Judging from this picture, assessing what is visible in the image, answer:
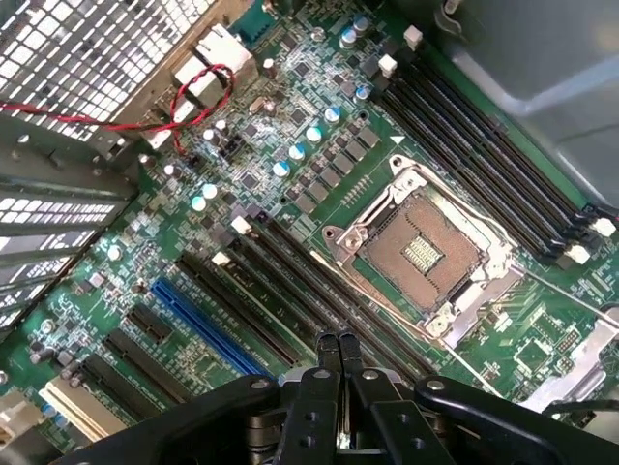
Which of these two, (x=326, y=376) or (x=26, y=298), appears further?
(x=26, y=298)

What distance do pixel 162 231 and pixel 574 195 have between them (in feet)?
0.794

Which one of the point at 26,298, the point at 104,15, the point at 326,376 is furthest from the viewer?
the point at 26,298

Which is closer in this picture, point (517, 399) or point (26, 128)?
point (26, 128)

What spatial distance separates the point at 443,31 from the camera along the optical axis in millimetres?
205

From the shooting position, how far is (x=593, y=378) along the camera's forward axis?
16.1cm

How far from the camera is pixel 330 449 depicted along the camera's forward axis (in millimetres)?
73

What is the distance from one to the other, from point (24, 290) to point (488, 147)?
0.869 ft

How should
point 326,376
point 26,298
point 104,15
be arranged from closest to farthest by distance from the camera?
point 326,376, point 104,15, point 26,298

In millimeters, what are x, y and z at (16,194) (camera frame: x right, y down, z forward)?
(-102, -15, 132)

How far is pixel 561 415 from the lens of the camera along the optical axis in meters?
0.226

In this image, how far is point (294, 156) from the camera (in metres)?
0.210

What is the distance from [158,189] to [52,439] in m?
0.161

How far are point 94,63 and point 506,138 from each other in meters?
0.209

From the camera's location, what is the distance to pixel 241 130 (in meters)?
0.218

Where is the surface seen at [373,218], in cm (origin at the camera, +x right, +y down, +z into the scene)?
(3.7, -1.0, 21.6)

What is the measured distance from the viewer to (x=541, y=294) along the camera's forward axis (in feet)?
0.734

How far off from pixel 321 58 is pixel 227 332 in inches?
6.59

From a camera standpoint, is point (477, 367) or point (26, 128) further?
point (477, 367)

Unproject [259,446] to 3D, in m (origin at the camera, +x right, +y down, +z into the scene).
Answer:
(-0.013, 0.054, 0.098)

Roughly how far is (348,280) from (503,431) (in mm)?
139

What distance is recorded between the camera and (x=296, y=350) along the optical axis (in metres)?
0.222

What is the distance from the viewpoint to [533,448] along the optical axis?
7.9 centimetres
